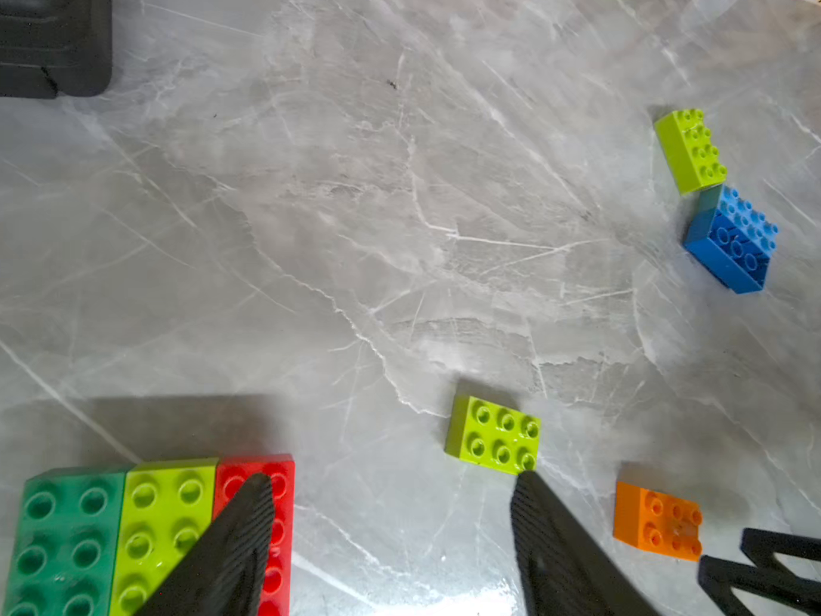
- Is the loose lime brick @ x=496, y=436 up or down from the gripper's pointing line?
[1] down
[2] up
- 1
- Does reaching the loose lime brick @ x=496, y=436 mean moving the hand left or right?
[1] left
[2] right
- 2
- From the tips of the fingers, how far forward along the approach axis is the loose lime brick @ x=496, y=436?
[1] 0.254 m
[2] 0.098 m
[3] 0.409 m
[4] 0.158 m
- 2
